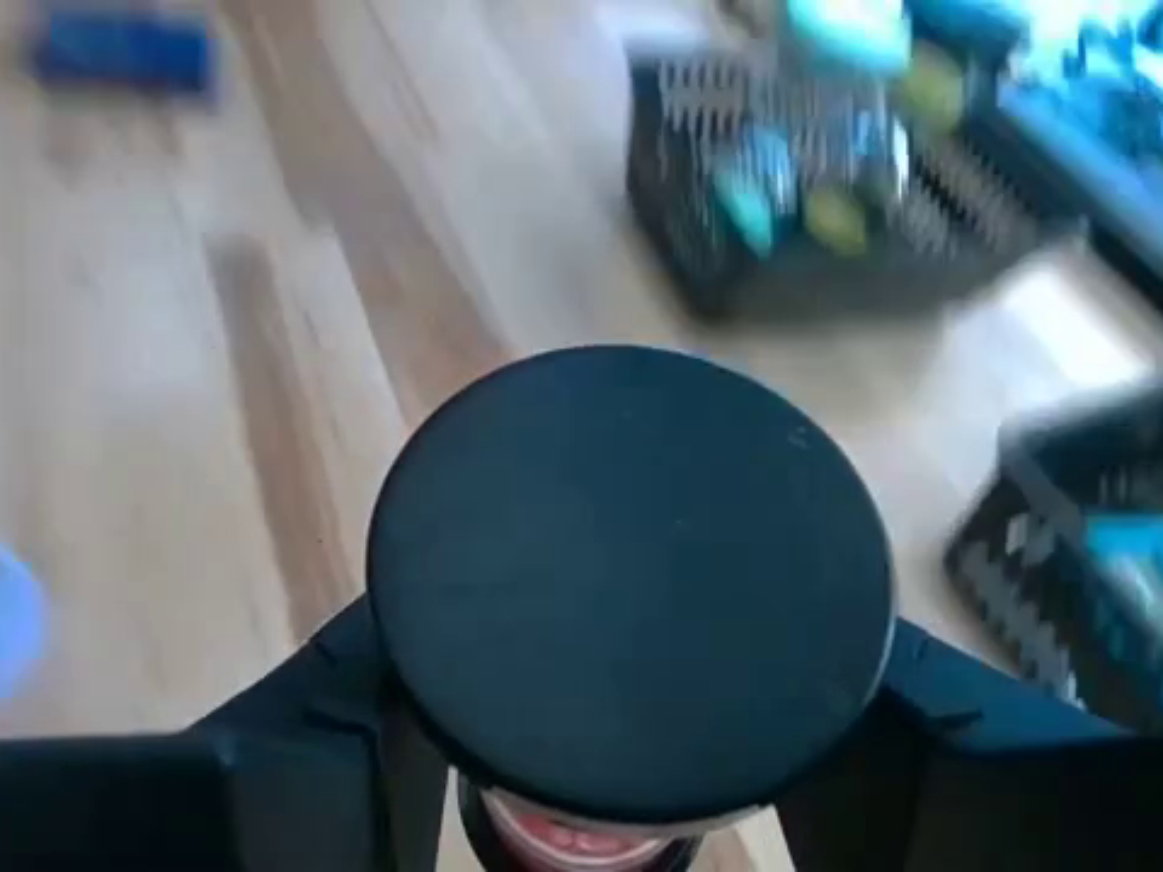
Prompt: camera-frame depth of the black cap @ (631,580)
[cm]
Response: It's roughly 6.7 cm from the lens.

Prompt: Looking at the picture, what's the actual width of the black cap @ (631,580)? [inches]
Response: 1.8 in

